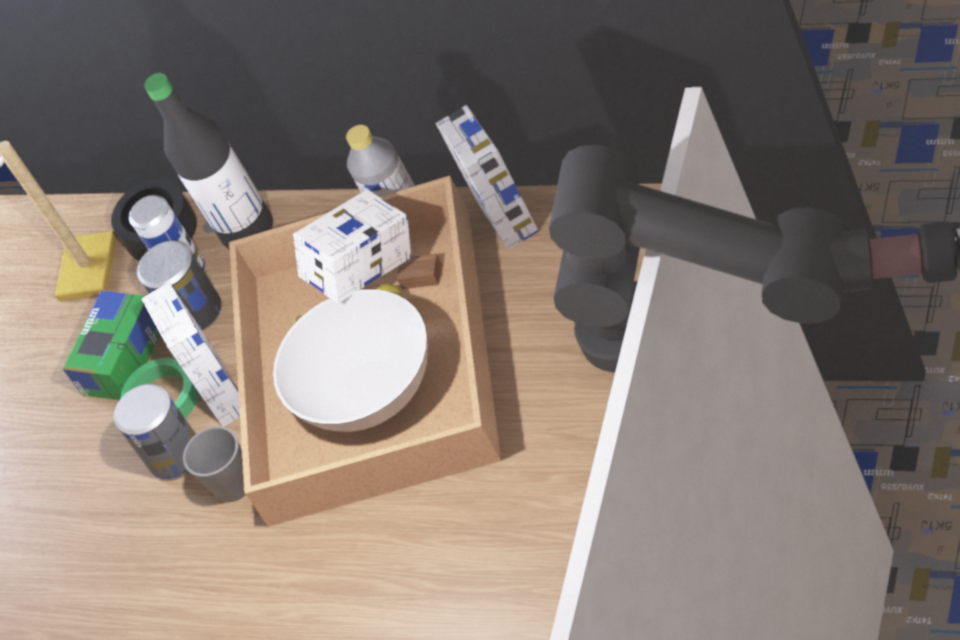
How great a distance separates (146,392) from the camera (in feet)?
12.382

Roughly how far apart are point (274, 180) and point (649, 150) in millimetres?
615

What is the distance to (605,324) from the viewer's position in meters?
3.631

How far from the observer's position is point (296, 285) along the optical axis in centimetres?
394.6

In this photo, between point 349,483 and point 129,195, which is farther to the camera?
point 129,195

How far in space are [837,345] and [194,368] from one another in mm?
1243

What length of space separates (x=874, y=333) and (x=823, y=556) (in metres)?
0.526

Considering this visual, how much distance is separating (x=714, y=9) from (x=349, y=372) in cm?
70.3

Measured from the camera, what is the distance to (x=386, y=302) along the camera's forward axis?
12.462 ft

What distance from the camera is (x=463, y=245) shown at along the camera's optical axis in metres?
3.829

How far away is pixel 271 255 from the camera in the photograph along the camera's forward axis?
3.944m

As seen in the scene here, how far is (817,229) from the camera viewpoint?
342.5 cm

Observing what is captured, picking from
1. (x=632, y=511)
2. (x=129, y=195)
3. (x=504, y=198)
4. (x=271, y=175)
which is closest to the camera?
(x=632, y=511)

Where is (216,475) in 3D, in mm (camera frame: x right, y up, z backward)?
(-319, -188, -3712)

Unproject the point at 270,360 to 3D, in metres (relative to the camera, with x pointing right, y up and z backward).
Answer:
(-0.265, -0.051, -3.884)

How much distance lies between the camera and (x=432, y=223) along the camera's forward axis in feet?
12.885

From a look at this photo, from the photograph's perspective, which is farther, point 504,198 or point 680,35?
point 680,35
